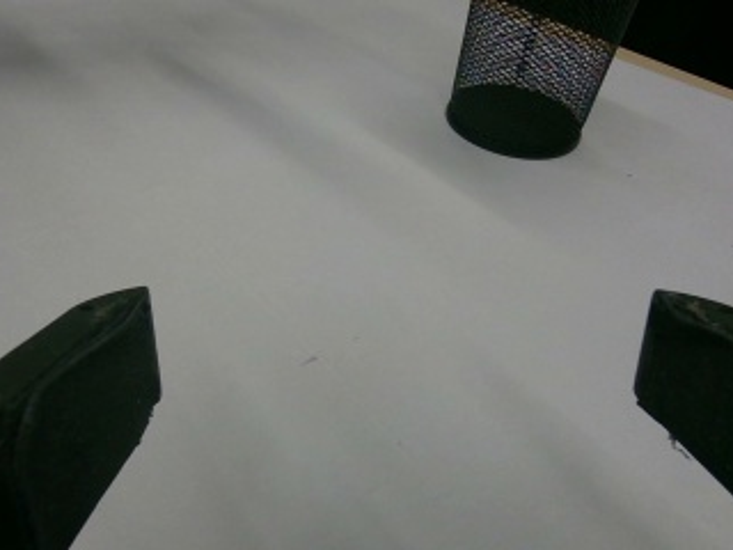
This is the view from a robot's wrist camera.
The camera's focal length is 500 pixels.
Which one's nearer, the spot at x=191, y=111 or the spot at x=221, y=60? Answer: the spot at x=191, y=111
Depth reading at the spot at x=443, y=211? A rough figure will do. Answer: approx. 24 cm
The spot at x=191, y=111 is how far from the spot at x=443, y=211? A rough figure will do. Answer: approx. 16 cm
Estimate the distance that separates the spot at x=198, y=360 and the spot at x=140, y=69. A rough figure will do. Answer: approx. 24 cm
Give me the depth of the spot at x=140, y=69. A rough figure will do. Answer: approx. 32 cm
